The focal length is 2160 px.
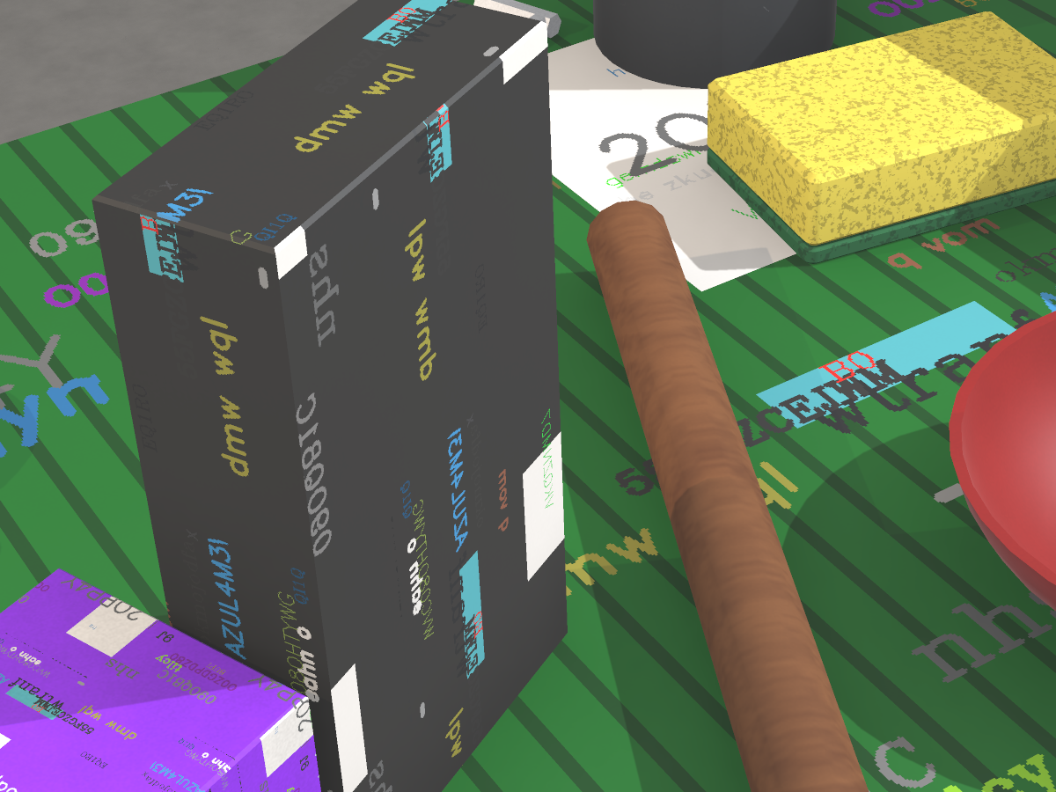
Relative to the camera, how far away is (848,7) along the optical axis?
0.801 m

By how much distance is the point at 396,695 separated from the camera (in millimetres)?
461

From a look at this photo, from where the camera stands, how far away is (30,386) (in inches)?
24.77

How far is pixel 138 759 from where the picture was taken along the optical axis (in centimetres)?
41.4

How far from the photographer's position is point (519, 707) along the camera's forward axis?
0.518 m

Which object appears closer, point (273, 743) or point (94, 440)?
point (273, 743)

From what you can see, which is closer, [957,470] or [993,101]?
[957,470]

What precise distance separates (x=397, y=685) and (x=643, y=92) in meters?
0.346

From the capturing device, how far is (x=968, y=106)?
67.7 centimetres

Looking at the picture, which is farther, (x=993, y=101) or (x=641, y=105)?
(x=641, y=105)

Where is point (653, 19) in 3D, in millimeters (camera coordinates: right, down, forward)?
(43, -130, 747)

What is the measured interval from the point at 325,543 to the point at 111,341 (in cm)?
25.1

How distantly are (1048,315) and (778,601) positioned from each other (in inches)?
4.89

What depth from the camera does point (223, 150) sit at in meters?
0.399

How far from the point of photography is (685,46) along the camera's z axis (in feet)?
2.454

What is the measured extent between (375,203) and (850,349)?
0.264 meters

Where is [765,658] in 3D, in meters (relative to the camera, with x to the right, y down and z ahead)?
(0.054, 0.060, 0.492)
